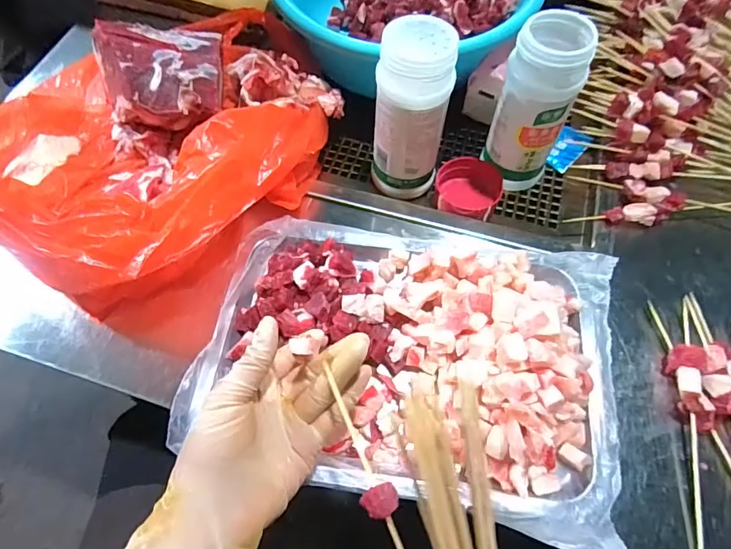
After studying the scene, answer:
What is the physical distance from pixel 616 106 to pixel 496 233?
178 millimetres

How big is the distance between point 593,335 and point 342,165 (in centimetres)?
29.5

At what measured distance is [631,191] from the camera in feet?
1.433

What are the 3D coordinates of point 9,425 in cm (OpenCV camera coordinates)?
(-66.5, 28.1, 84.4)

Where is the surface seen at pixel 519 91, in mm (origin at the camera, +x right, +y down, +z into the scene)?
(129, -153, 381)

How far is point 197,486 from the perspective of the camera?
0.237 meters

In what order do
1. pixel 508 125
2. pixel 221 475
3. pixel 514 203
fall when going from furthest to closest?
pixel 514 203, pixel 508 125, pixel 221 475

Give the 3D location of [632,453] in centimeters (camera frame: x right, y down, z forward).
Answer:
(20.0, 13.4, 34.4)

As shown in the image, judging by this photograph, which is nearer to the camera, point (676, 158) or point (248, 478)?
point (248, 478)

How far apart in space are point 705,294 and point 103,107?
62.4 centimetres

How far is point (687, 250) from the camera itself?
0.427 meters

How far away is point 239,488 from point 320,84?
385 mm

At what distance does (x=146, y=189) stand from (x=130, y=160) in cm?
5.7

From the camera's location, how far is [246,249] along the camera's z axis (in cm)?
42.0

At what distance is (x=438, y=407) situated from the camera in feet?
1.135

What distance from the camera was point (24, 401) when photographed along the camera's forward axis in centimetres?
86.1

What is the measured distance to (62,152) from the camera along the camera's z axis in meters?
0.472

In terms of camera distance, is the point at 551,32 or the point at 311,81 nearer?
the point at 551,32

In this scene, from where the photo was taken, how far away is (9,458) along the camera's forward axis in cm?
83.0

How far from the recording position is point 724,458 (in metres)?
0.338

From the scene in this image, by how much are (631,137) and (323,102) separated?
0.305 metres

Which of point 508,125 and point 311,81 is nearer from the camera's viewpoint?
point 508,125

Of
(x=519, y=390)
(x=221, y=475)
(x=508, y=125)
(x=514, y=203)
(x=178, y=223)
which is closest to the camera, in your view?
(x=221, y=475)
